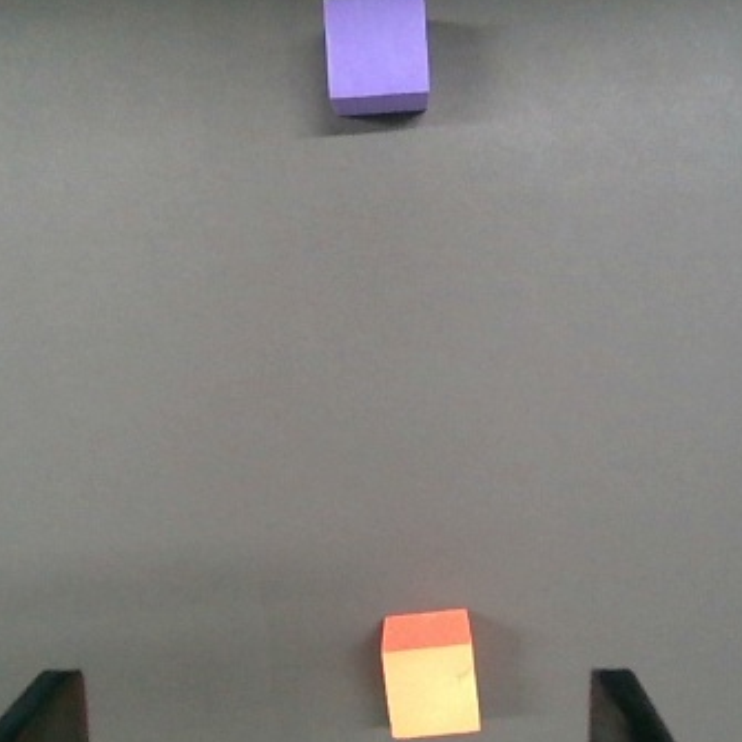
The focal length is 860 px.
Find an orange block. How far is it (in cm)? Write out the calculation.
Position in the image: (430, 674)
Opposite edges: (423, 611), (435, 737)
Apparent size = √((435 − 423)² + (737 − 611)²) = 127 px
Real size ≈ 8.5 cm
Depth = focal length × real size / apparent size = 860 × 8.5 / 127 = 57.6 cm
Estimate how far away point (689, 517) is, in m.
0.61
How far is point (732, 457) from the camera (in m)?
0.60
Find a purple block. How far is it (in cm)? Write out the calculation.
Position in the image: (377, 49)
Opposite edges: (327, 56), (429, 51)
Apparent size = √((429 − 327)² + (56 − 51)²) = 102 px
Real size ≈ 6.3 cm
Depth = focal length × real size / apparent size = 860 × 6.3 / 102 = 53.1 cm
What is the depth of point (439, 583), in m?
0.62
